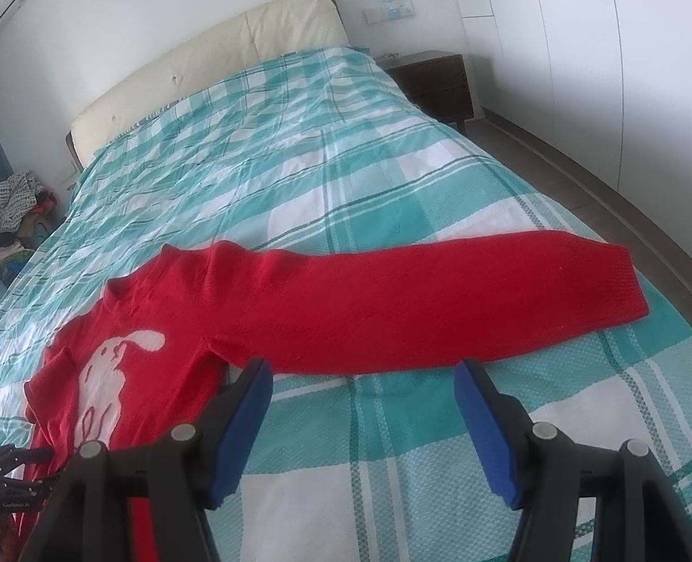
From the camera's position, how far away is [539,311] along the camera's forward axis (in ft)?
0.630

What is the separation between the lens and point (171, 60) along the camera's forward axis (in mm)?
1258

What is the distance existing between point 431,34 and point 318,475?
1.948 meters

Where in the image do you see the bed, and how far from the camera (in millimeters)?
(413, 455), 179 millimeters

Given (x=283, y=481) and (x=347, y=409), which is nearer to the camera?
(x=283, y=481)

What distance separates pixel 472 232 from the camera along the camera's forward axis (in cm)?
26.2

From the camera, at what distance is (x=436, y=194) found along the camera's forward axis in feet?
1.017

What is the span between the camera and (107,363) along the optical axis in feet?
1.092

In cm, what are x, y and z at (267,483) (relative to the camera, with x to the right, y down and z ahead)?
(-5.2, 13.1, 19.0)

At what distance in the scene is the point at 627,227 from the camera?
2.700 ft

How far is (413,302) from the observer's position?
0.789 feet

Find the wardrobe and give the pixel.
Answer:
(663, 59)

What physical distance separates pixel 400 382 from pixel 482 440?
135mm

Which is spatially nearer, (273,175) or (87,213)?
(273,175)

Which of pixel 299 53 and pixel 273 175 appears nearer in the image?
pixel 273 175

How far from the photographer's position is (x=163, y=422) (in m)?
0.246

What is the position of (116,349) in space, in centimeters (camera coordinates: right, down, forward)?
(-28.0, 8.4, 34.3)

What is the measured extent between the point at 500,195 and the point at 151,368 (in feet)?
1.222

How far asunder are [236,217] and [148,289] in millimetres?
165

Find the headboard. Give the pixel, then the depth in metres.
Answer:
(225, 55), 1.268 metres

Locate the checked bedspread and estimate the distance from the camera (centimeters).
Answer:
(432, 486), 16.0 centimeters
